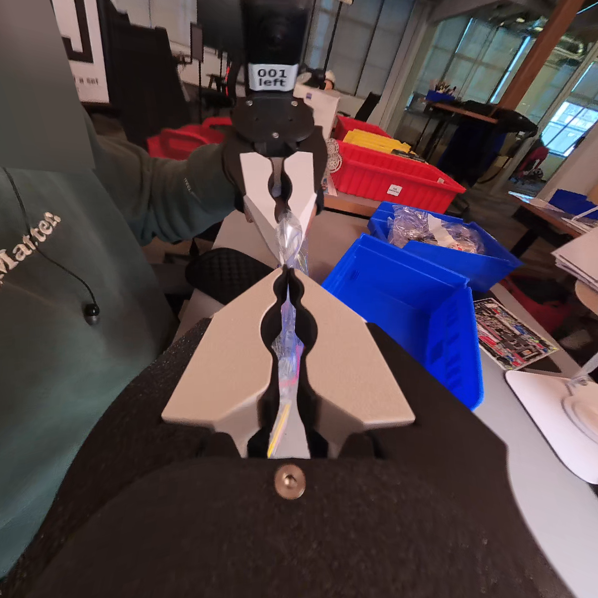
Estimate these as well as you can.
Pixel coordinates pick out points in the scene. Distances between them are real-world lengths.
distance from the spot at (204,81) to the spot at (199,389) is roughly 647.3 cm
The distance between the lens and the spot at (309,545) is 4.3 cm.
In the comparison between the spot at (204,81) and the spot at (591,292), the closer to the camera is the spot at (591,292).
The 3D distance between the spot at (591,292) and the spot at (309,545) comes to 58.9 cm.
From where the picture was taken, the spot at (498,114) is about 278.3 cm away.
